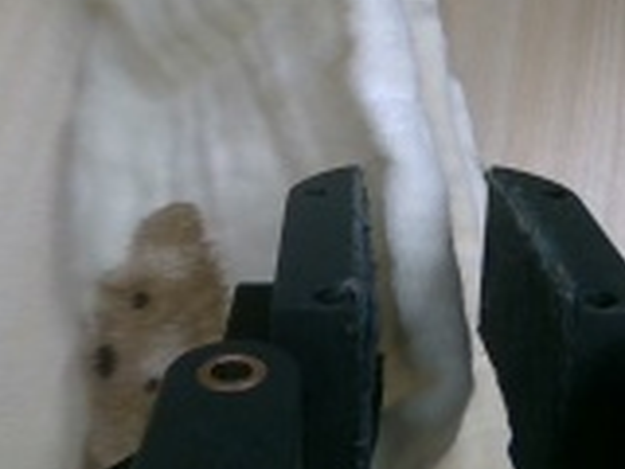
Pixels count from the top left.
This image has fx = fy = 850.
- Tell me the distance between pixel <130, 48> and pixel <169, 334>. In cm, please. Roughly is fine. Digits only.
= 5
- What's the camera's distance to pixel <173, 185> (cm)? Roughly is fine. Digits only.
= 13
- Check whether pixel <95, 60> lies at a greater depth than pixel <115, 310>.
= yes
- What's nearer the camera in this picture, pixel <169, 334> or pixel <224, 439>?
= pixel <224, 439>
